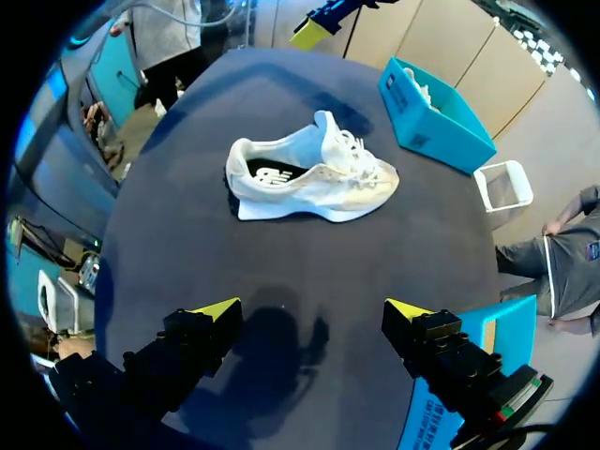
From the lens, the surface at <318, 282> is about 29.0cm away.
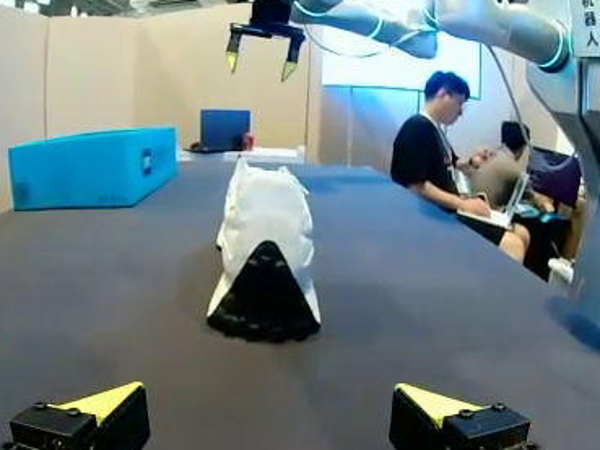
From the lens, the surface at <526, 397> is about 19.2cm away.
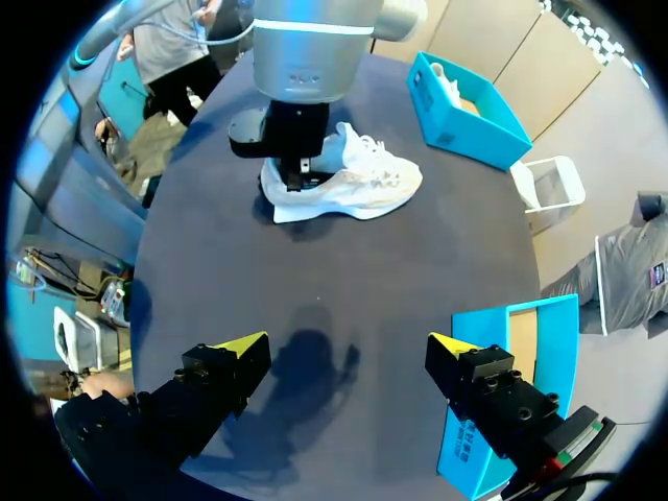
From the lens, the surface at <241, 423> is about 26.2cm away.
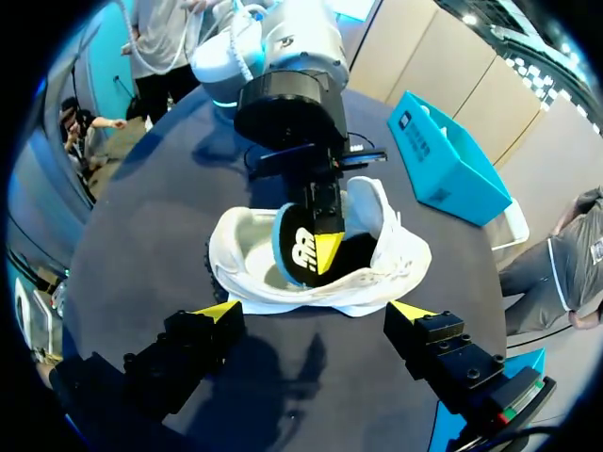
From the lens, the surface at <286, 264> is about 12.9cm away.
